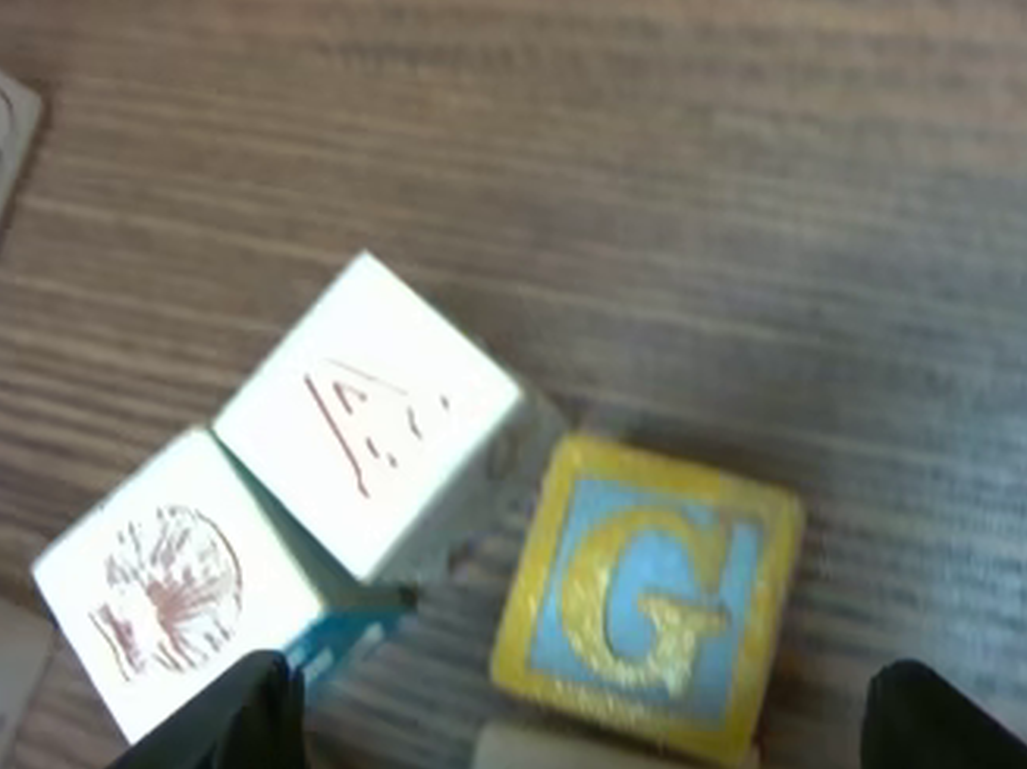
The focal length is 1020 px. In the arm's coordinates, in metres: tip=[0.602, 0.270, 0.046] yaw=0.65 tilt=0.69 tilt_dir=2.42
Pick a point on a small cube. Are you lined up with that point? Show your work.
Small cube: at (664, 541)
Where the gripper would land if it went straight down: (634, 693)
Error right in the picture ≈ 0.003 m
Error up in the picture ≈ 0.017 m
Picture right, in the arm's axes = (cos(yaw), sin(yaw)) = (cos(0.65), sin(0.65)) = (0.796, 0.605)
Picture up, in the arm's axes = (-sin(yaw), cos(yaw)) = (-0.605, 0.796)
Move = error right * picture right + error up * picture up = 0.003 * (0.796, 0.605) + 0.017 * (-0.605, 0.796) = (-0.008, 0.015) m
Goal = tip + move = (0.602, 0.270) + (-0.008, 0.015) = (0.594, 0.285) m
Length of the move = sqrt((-0.008)^2 + 0.015^2) = 0.017 m
Lined up (within 0.02 m)? 0.017 < 0.02, so yes
